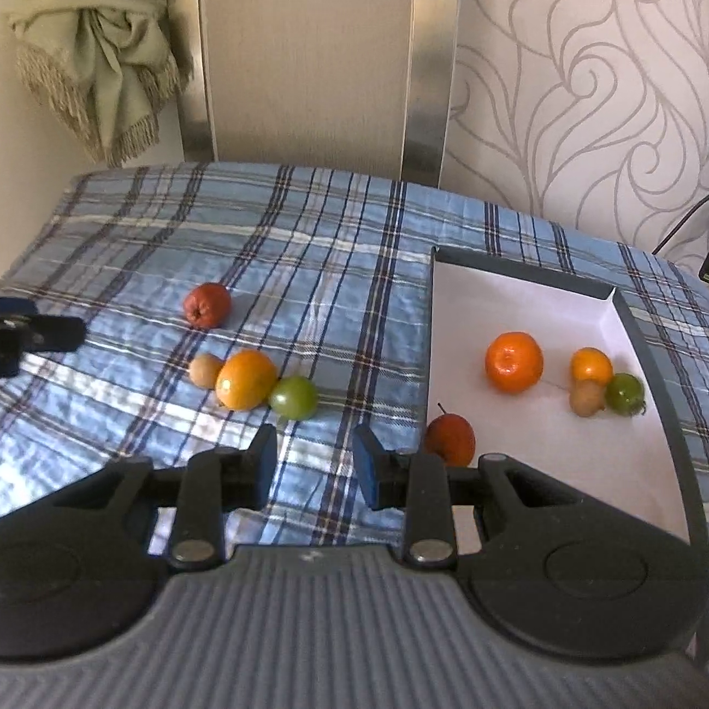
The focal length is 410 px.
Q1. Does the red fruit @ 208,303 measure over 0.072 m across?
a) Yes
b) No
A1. b)

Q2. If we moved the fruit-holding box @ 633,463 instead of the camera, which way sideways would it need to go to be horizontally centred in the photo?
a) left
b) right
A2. a)

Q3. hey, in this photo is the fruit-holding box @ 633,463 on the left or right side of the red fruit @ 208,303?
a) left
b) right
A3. b)

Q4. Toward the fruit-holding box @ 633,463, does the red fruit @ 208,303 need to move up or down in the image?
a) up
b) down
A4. b)

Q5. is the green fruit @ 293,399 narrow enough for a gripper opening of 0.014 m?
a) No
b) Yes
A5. a)

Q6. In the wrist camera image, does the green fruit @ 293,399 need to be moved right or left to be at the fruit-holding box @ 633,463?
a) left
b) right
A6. b)

